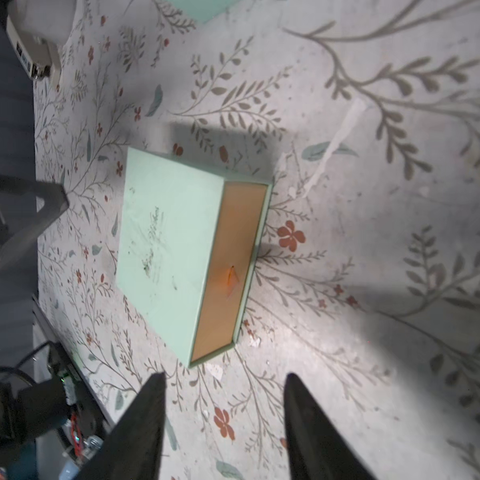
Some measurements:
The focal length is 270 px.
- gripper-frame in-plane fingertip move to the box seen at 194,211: left 1.6 centimetres, up 4.2 centimetres
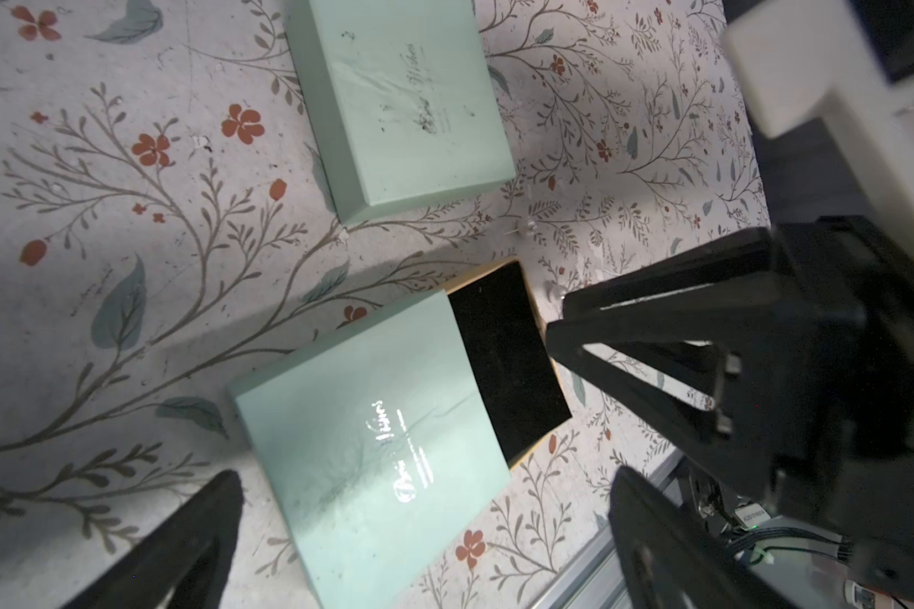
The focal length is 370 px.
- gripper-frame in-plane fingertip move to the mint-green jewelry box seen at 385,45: left 1.6 centimetres, up 9.9 centimetres
